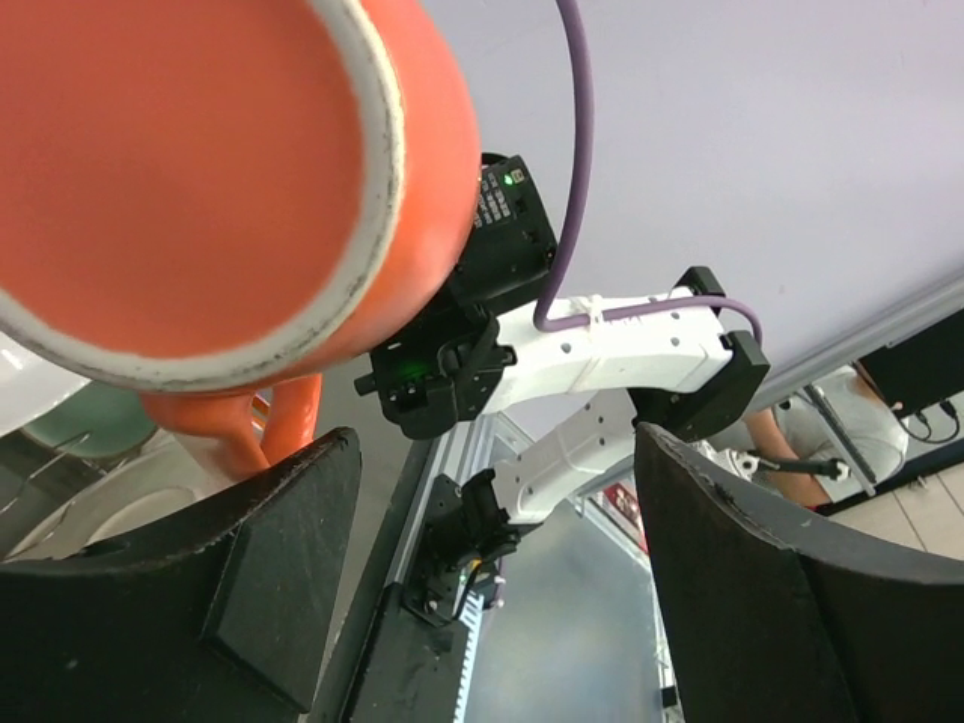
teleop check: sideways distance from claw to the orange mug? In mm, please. 29 left
